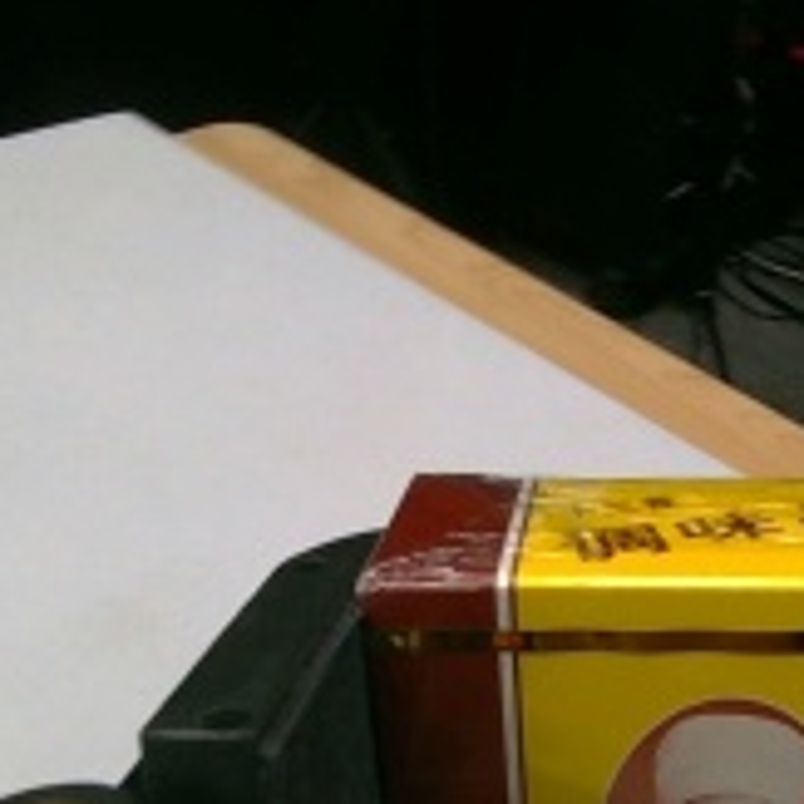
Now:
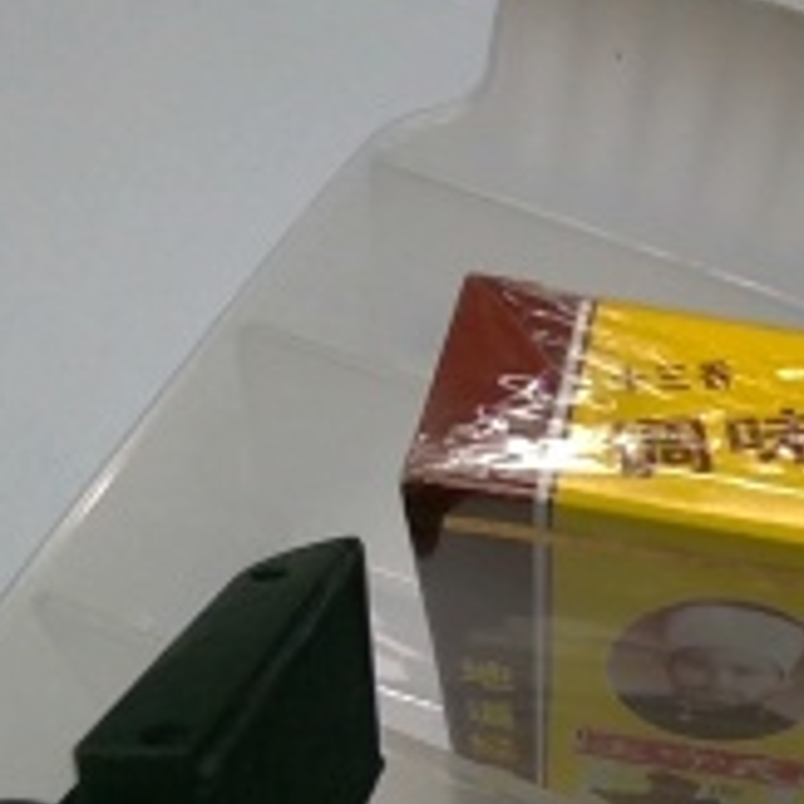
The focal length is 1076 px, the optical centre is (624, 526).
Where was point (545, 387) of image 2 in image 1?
moved
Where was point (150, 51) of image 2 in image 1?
hidden
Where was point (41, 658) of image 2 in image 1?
out of view
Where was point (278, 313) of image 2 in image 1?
out of view
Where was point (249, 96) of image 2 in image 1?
hidden
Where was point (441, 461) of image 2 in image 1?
moved
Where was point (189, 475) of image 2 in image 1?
out of view
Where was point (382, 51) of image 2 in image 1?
out of view
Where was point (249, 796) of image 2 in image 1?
on the gripper
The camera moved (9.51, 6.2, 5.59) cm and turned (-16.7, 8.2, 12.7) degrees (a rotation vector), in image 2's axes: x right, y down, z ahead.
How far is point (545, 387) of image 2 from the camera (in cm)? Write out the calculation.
In image 1: it moved, so can't triangulate
Depth by eye ~ 8.4 cm
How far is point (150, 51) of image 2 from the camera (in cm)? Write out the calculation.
In image 1: hidden, so can't triangulate
Depth by eye ~ 30.0 cm
